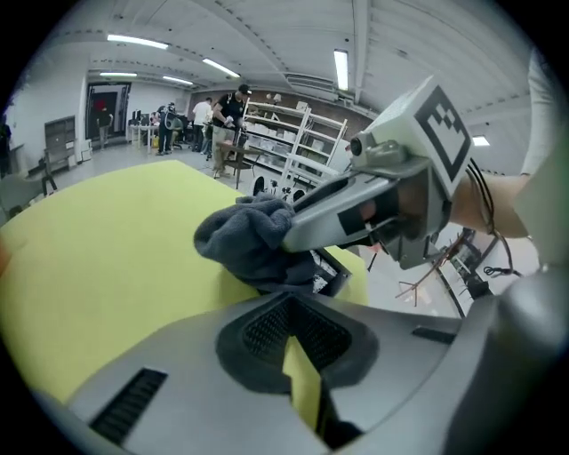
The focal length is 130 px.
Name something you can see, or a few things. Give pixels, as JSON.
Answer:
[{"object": "cloth", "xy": [249, 240]}]

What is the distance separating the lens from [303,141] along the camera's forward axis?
345.1cm

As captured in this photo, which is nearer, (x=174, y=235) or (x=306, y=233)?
(x=306, y=233)

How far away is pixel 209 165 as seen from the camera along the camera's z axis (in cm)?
268.8

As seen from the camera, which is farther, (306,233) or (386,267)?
(386,267)

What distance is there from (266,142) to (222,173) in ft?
6.035

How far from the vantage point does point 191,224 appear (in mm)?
168

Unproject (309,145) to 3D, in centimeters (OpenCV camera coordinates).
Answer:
(64.9, -234.4, 346.9)

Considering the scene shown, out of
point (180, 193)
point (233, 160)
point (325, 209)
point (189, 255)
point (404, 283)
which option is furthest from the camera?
point (233, 160)

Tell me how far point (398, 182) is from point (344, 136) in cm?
434.8

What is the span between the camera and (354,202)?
10.1cm

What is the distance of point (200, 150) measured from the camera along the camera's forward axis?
3.414 meters

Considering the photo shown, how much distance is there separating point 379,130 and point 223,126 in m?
2.642

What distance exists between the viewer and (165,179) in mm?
236

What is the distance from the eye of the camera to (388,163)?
10.2 cm

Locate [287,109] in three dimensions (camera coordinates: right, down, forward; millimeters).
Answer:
(12, -3199, 2965)

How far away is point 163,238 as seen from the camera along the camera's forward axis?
0.131m

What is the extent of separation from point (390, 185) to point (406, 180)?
0.063 ft
